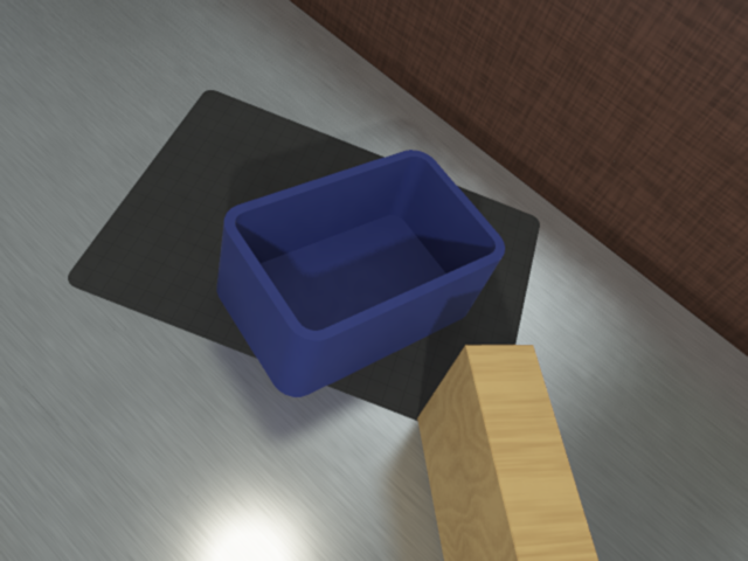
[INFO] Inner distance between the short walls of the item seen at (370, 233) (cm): 19
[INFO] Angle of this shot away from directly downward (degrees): 38
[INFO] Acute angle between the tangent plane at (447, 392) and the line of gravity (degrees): 0
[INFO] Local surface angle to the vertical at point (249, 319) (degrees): 0
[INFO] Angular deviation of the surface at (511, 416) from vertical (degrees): 90
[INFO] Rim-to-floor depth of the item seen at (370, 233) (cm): 8
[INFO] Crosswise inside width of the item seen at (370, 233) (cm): 12
